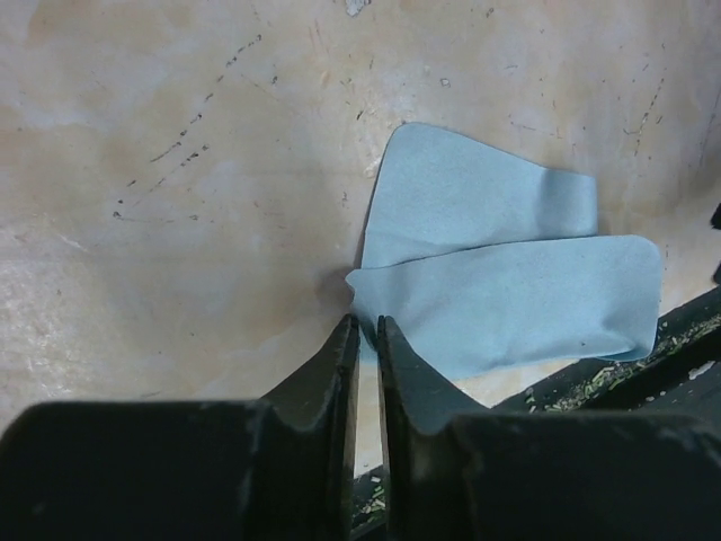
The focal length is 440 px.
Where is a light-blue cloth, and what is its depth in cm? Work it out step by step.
Position in the image: (481, 299)
Endpoints: (478, 375), (545, 168)
Span in pixels = sqrt((545 - 478)^2 + (375 - 168)^2) = 218 px
True span ≈ 8.6 cm
Depth = focal length * true span / span in pixels = 440 * 8.6 / 218 = 17.4 cm
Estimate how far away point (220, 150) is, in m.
0.133
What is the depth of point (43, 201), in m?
0.121
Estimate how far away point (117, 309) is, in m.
0.134
